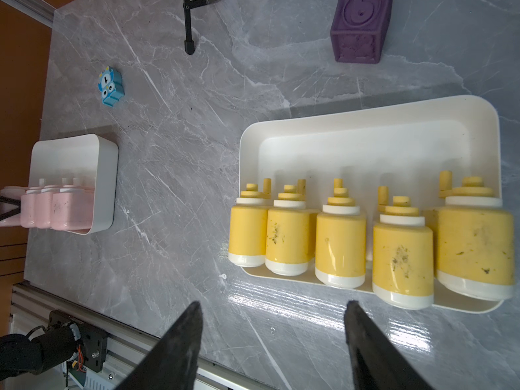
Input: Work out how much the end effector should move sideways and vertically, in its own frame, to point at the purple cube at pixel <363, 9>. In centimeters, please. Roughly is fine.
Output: Go 10 centimeters right and 14 centimeters up.
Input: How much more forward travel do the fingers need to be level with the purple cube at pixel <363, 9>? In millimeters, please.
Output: Roughly 234 millimeters.
